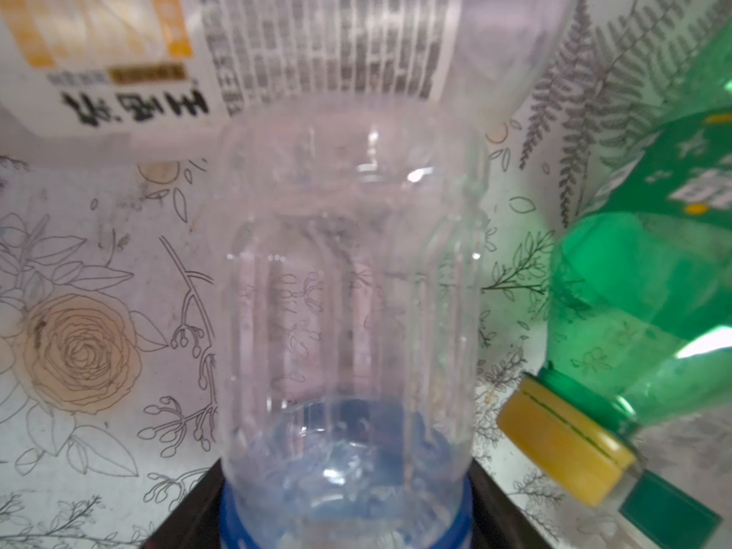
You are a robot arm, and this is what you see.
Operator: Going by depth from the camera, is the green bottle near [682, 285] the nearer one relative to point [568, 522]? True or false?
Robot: true
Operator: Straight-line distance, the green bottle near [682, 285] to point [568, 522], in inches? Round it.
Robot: approximately 4 in
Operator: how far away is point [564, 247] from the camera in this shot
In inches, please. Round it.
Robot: approximately 4 in
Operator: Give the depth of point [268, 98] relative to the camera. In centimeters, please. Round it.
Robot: approximately 6 cm
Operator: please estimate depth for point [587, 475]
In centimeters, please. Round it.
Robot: approximately 8 cm
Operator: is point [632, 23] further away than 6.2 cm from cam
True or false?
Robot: true
